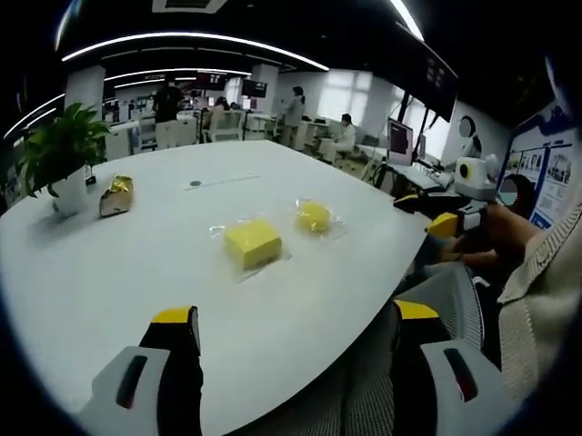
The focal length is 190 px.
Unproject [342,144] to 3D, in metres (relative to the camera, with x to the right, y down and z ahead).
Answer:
(1.014, -1.580, 3.825)

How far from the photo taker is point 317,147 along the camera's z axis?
4.653 metres

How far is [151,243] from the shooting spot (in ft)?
1.034

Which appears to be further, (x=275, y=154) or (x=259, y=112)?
(x=259, y=112)

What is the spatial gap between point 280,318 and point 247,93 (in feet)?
13.193

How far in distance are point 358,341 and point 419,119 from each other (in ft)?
16.335

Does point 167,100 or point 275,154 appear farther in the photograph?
point 167,100

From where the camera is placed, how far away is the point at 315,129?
4558mm

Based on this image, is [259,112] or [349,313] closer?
[349,313]

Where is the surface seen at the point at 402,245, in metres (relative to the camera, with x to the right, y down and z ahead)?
(0.299, 0.075, 0.474)

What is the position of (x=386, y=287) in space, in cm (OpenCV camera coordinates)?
(18.5, 13.8, 34.0)

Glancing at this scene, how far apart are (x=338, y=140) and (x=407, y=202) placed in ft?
13.167

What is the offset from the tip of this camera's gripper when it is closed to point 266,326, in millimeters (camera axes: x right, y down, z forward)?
(-37, 103, 118)

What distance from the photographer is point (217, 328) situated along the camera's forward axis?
0.221 metres

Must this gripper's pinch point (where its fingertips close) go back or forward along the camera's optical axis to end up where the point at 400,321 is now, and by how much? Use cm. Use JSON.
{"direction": "back", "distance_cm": 5.3}

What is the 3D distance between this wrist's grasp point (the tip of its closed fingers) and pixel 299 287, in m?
0.201

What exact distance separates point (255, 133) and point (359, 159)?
2679 mm

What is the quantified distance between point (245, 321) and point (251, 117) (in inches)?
161.22

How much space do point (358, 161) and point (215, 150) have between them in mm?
4098

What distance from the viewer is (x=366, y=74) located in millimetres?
3840

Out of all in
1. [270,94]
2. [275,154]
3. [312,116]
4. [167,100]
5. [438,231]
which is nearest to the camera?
[438,231]

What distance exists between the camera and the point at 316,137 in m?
4.677

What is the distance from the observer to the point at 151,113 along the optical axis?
1.956 meters

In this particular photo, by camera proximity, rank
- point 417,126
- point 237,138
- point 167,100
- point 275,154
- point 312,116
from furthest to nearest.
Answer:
point 312,116 > point 417,126 > point 237,138 > point 167,100 > point 275,154

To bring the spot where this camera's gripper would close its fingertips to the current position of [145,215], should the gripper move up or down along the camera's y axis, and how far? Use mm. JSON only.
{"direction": "up", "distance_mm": 58}

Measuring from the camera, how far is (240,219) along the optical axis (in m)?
0.450

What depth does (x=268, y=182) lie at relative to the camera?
2.183 ft
